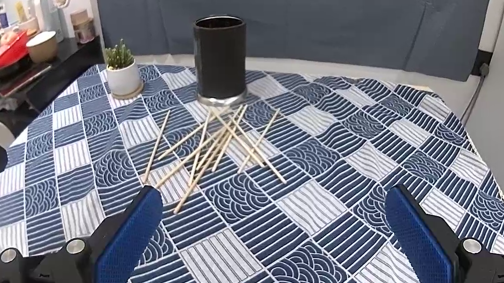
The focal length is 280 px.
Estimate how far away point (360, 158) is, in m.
0.455
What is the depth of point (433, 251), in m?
0.067
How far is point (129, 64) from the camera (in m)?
0.560
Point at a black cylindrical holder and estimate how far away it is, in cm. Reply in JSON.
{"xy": [219, 37], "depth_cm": 49.7}
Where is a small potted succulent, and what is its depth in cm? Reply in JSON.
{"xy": [122, 70], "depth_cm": 53.7}
